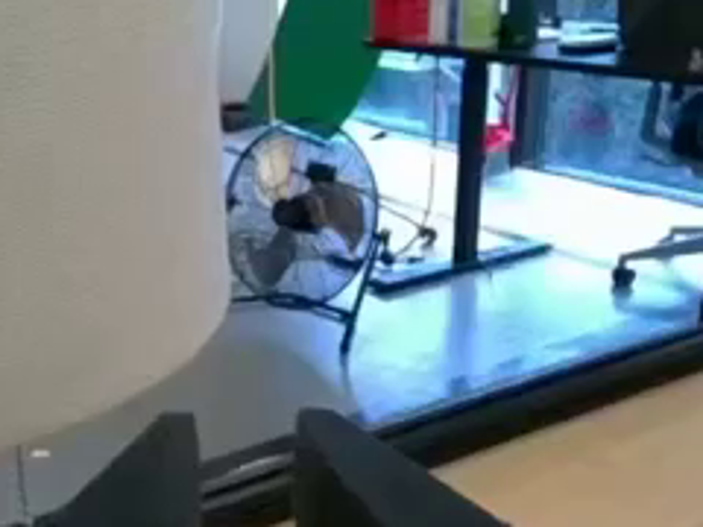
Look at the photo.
[INFO] which farther the point at (77,464) vs the point at (399,1): The point at (399,1).
[INFO] the point at (250,320) minus the point at (247,423) depth: 0.60m.
[INFO] the point at (77,464) → the point at (399,1) length: 1.65m.
[INFO] the point at (408,10) depth value: 2.86m.
[INFO] straight-line distance the point at (247,423) to the point at (408,10): 1.32m.
[INFO] distance camera to the point at (405,317): 2.95m.
[INFO] measured depth of the point at (235,358): 2.61m.
[INFO] distance the point at (250,320) to the point at (235,358): 0.27m.
